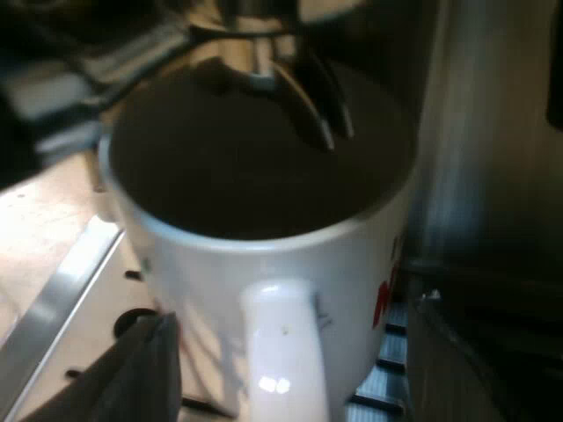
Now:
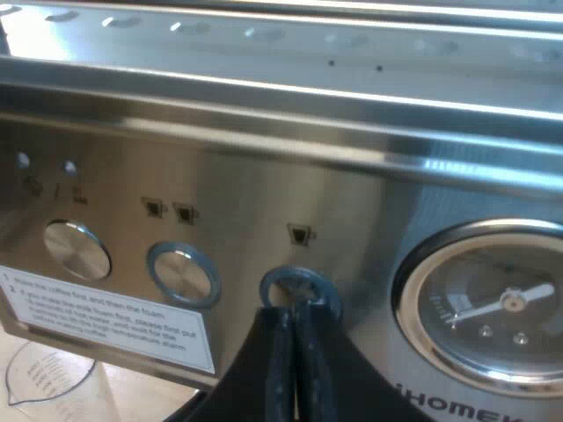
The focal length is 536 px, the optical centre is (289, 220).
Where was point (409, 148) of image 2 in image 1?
out of view
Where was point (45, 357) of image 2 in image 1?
out of view
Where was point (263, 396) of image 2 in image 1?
on the gripper
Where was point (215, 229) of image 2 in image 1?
out of view
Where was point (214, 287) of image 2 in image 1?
out of view
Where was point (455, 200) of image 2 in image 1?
out of view
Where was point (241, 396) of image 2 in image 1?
on the gripper
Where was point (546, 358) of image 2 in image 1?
out of view
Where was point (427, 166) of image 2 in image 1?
out of view
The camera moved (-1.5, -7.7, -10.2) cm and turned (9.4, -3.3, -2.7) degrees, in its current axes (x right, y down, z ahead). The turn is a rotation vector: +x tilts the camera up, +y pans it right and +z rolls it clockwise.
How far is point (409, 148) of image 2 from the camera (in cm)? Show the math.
Same point in image 1: out of view, so can't triangulate
Depth ≈ 9.2 cm
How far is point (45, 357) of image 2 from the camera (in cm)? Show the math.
Same point in image 1: out of view, so can't triangulate
Depth ≈ 32.9 cm
